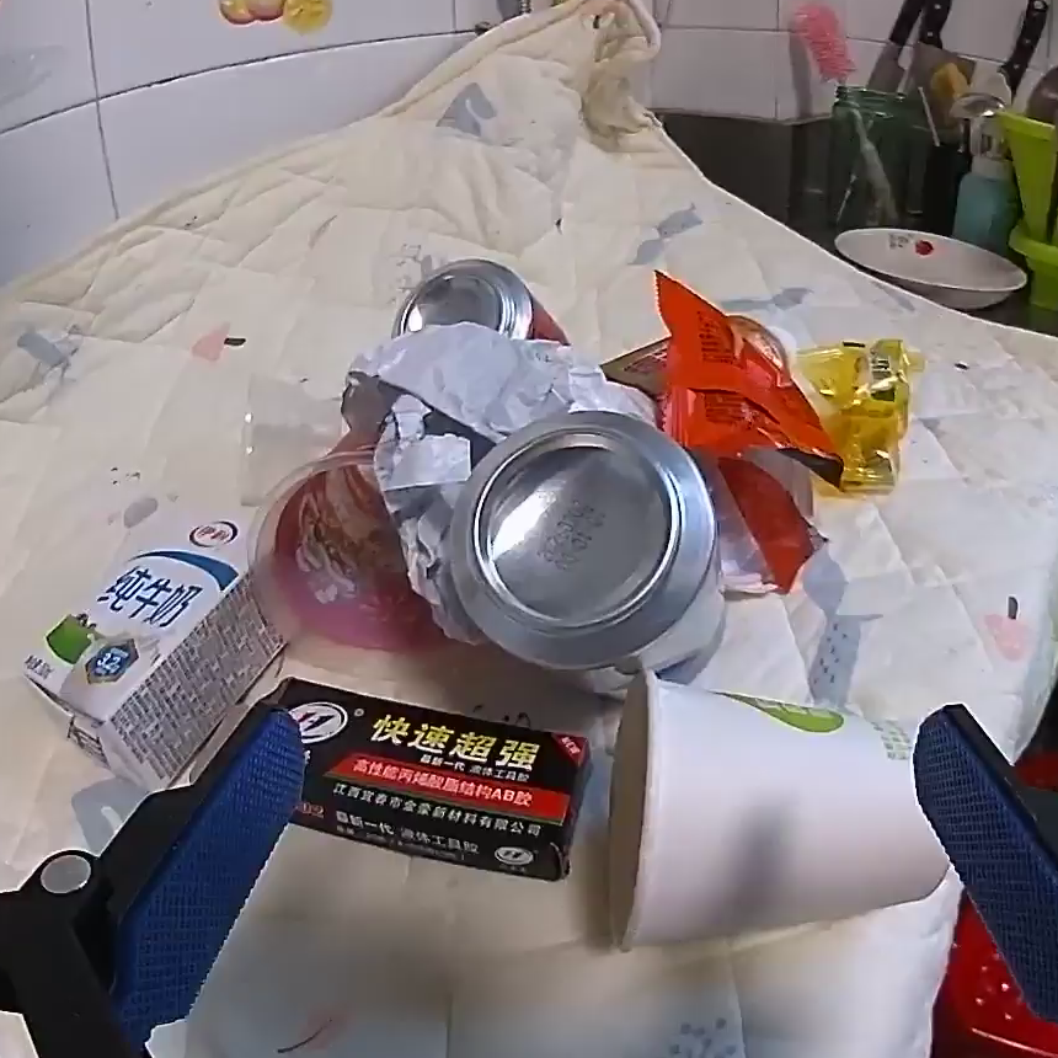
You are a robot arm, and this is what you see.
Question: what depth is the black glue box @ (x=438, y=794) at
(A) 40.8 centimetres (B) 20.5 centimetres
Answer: B

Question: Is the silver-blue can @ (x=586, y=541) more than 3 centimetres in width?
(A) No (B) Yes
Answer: B

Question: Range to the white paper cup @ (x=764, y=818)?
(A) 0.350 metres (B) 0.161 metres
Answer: B

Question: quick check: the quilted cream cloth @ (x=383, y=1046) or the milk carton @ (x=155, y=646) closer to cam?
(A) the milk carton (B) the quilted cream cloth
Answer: B

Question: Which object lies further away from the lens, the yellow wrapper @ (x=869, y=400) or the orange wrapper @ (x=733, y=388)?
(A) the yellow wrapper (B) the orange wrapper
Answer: A

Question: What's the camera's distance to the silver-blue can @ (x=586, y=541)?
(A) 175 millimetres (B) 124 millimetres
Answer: A

